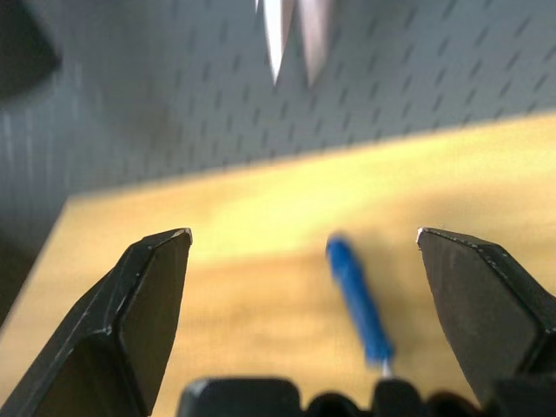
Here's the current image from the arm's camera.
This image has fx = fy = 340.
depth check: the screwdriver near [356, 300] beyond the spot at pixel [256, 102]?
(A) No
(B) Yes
(A)
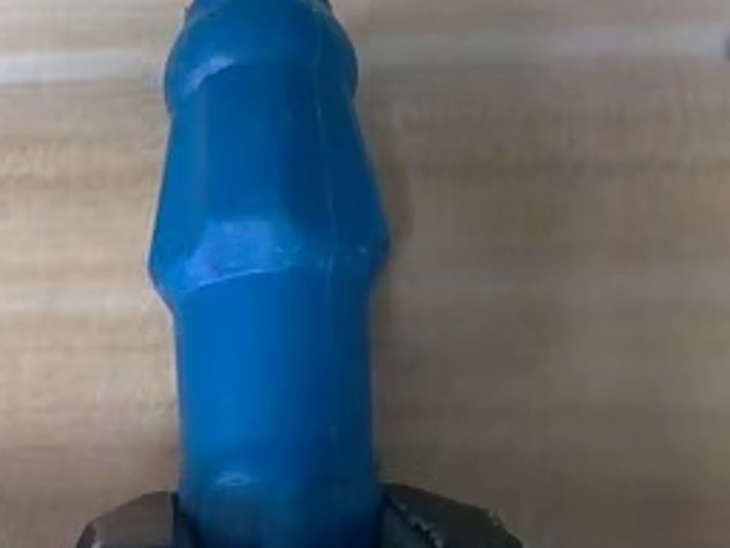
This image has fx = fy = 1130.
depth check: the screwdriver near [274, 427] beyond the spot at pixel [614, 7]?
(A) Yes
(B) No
(B)
